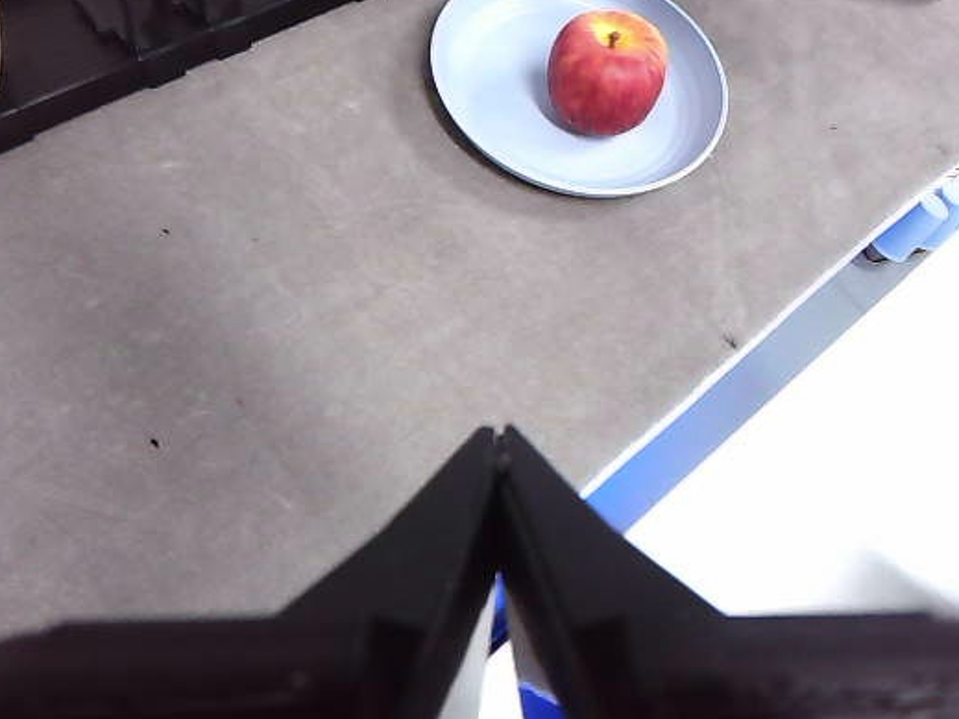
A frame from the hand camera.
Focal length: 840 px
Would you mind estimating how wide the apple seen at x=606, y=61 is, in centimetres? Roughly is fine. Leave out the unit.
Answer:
7
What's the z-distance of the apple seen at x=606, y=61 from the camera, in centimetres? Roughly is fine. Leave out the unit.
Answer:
50
